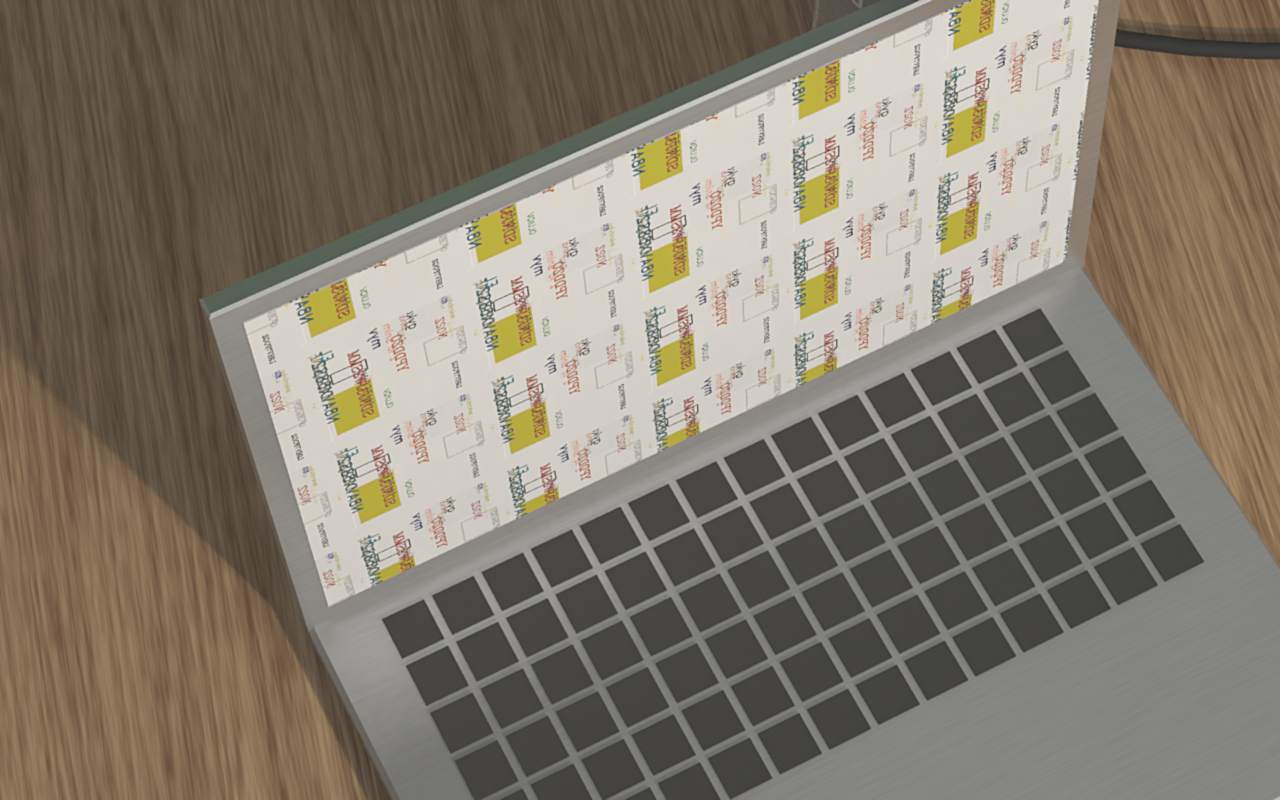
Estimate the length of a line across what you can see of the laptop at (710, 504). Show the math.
Physical size ≈ 31.5 cm
Opposite edges: (303, 620), (1156, 378)
Size in the image = sqrt((1156 - 303)^2 + (620 - 378)^2) = 887 px
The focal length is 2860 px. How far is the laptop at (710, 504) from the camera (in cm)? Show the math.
Distance from the camera = focal length * physical size / size in the image = 2860 * 31.5 / 887 = 101.6 cm
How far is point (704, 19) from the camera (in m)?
1.100
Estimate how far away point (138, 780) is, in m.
0.968
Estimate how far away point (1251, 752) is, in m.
0.965
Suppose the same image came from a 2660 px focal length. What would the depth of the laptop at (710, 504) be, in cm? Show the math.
Distance from the camera = focal length * physical size / size in the image = 2660 * 31.5 / 887 = 94.5 cm
